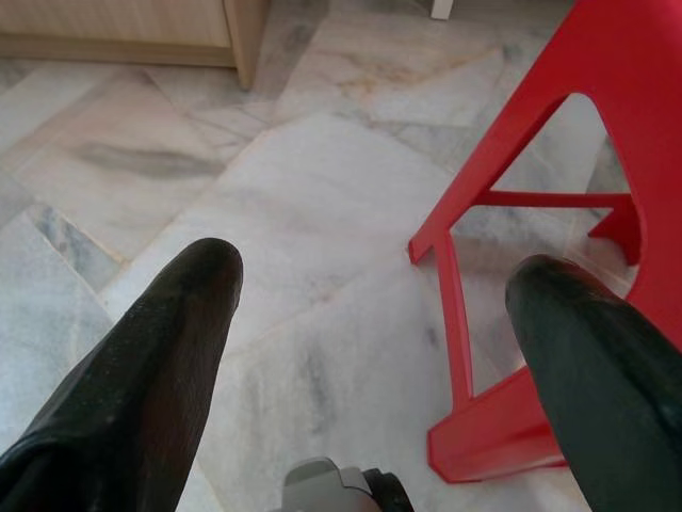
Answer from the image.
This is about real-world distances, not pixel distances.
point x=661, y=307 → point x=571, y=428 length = 7.1 in.
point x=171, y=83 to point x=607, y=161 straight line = 32.1 in.
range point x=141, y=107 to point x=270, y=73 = 9.6 in.
